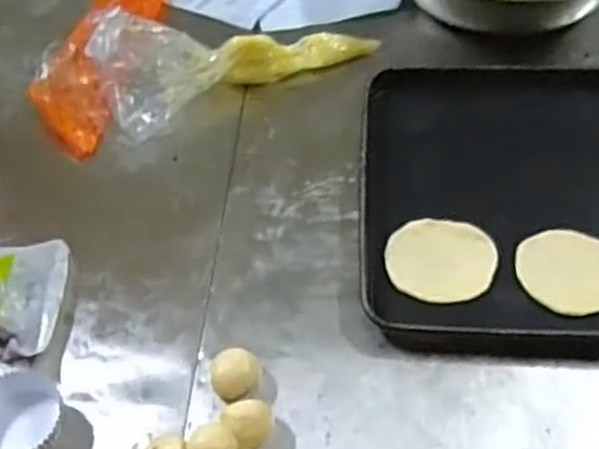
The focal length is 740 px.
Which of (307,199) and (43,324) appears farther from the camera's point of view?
(307,199)

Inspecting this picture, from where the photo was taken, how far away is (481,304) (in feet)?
2.502

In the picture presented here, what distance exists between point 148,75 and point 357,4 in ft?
1.135

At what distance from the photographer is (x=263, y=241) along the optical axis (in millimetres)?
814

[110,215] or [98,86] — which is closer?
[110,215]

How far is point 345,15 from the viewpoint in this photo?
1068mm

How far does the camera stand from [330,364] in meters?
0.722

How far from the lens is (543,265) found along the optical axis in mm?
772

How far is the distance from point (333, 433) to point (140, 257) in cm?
29.2

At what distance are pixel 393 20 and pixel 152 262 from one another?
504 millimetres

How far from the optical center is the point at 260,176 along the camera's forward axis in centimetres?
87.9

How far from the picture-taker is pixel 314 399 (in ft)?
2.289

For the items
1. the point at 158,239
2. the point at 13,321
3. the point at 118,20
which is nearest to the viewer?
the point at 13,321

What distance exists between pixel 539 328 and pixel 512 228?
144 mm

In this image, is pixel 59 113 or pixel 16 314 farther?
pixel 59 113

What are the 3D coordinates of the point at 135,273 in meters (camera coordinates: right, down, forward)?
(-0.177, 0.052, 0.799)

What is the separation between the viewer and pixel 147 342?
0.739 metres

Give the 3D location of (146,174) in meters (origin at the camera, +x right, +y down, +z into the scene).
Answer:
(-0.182, -0.060, 0.887)

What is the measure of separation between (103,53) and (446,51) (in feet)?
1.522

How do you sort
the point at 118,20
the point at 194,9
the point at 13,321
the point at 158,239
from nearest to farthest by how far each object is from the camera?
the point at 13,321
the point at 158,239
the point at 118,20
the point at 194,9

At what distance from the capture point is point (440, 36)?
41.24 inches

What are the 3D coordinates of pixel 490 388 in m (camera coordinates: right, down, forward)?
(0.181, 0.156, 0.696)

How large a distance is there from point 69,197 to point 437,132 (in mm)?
461
